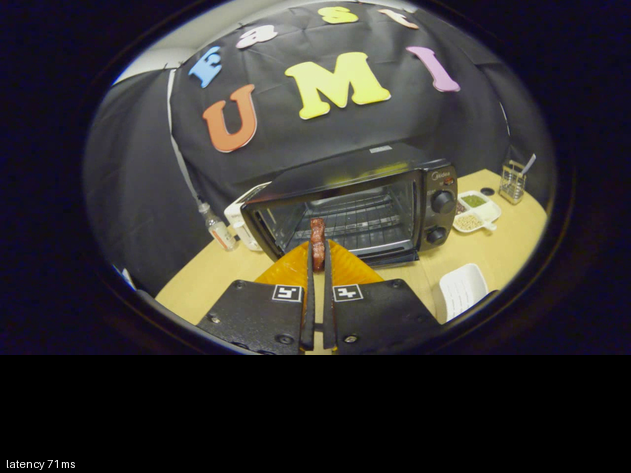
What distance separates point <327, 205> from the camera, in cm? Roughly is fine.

45cm

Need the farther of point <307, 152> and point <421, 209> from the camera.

point <307, 152>

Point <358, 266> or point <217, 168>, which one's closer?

point <358, 266>

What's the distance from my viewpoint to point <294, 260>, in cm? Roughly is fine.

10cm

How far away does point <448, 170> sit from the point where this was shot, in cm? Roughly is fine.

15cm

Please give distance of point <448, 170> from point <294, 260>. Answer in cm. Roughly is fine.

21cm

